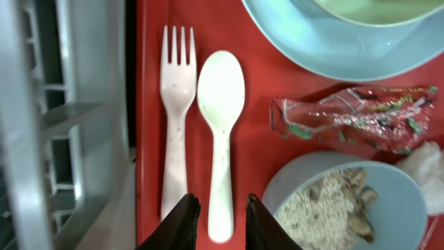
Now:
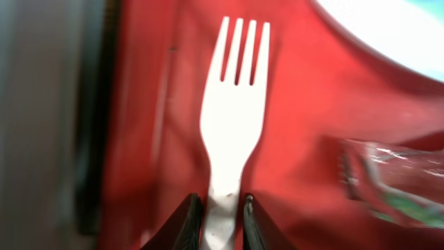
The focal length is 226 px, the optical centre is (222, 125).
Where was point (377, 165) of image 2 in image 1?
[287, 111]
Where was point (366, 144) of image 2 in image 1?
[282, 100]
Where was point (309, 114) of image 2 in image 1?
[253, 85]
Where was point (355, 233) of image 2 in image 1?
[276, 146]
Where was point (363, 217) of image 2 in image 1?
[280, 137]
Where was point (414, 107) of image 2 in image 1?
[307, 79]
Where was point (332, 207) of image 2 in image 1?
[265, 134]
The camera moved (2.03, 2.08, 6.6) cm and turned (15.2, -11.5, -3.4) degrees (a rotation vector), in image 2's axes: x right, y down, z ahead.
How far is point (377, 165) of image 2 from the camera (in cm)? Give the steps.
Match in image 1: (287, 111)
Lens distortion: small
Corrected for the turn = (287, 111) rotated by (-15.2, 11.5, 3.4) degrees = (341, 179)
Parallax in x = 341 - 377 = -36 px
Pixels from centre = 341 - 222 = 119 px
Depth = (focal length · move right - pixels from centre · move ahead) / parallax = (226 · 2.03 - 119 · 6.6) / (-36) = (458.78 - 785.4) / (-36) = -326.62 / (-36) = 9.1 cm
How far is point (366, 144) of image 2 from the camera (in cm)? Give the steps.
Match in image 1: (282, 100)
Lens distortion: small
Corrected for the turn = (282, 100) rotated by (-15.2, 11.5, 3.4) degrees = (335, 166)
Parallax in x = 335 - 366 = -31 px
Pixels from centre = 335 - 222 = 113 px
Depth = (focal length · move right - pixels from centre · move ahead) / parallax = (226 · 2.03 - 113 · 6.6) / (-31) = (458.78 - 745.8) / (-31) = -287.02 / (-31) = 9.3 cm
